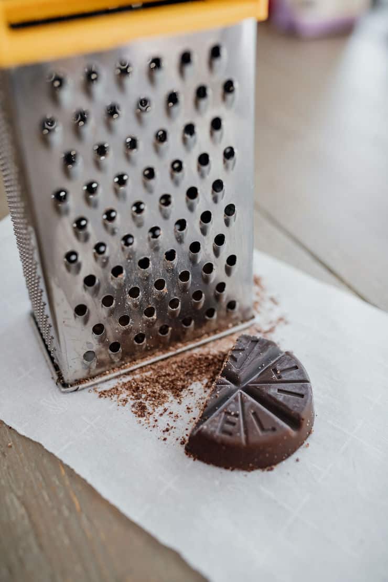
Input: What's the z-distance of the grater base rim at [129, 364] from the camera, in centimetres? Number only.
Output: 43.4
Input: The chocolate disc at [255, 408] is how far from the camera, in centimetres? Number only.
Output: 38.9
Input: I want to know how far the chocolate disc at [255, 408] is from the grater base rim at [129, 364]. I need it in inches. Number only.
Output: 2.8
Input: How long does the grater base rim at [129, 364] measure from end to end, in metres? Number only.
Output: 0.095
